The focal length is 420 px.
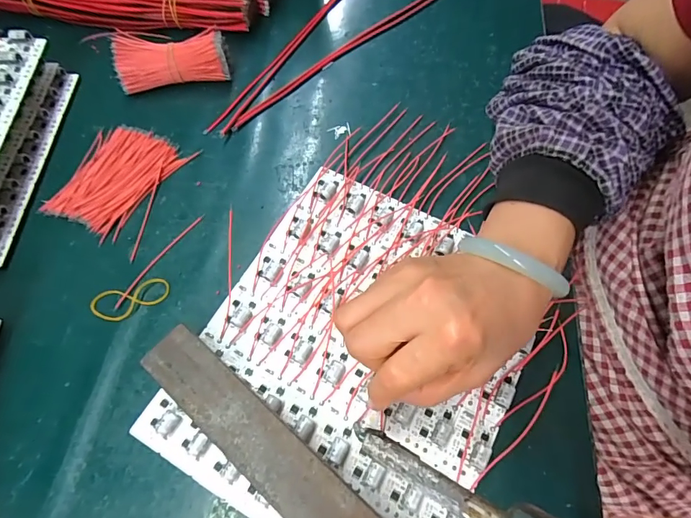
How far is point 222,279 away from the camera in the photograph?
1.028 feet

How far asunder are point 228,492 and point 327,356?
100mm

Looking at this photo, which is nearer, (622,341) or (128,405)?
(128,405)

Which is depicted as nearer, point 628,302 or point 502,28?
point 628,302

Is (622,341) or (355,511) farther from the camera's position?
(622,341)

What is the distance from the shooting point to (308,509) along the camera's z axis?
22.5 cm

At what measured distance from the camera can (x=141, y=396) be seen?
10.97 inches

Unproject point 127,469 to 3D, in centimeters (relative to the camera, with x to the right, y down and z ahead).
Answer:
(-13.6, 13.1, 26.0)

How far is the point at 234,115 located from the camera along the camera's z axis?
0.380 m

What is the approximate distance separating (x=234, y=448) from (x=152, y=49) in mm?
355

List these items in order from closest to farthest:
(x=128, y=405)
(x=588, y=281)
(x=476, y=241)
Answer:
1. (x=476, y=241)
2. (x=128, y=405)
3. (x=588, y=281)

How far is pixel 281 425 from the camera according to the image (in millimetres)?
245

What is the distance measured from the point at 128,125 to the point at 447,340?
1.117ft

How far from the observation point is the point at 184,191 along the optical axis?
349 mm

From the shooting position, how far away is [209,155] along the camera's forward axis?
365 millimetres

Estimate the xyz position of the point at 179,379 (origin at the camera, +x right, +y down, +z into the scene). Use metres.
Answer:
(-0.102, 0.074, 0.257)

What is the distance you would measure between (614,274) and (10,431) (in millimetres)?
435

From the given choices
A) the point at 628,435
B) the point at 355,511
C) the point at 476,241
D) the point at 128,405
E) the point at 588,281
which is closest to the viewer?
the point at 355,511

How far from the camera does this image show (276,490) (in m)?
0.231

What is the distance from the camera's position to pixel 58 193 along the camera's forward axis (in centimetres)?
34.4

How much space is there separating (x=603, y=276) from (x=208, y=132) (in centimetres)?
35.3

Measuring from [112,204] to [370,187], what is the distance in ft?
0.690

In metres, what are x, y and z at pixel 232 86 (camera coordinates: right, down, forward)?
(-0.108, -0.166, 0.401)
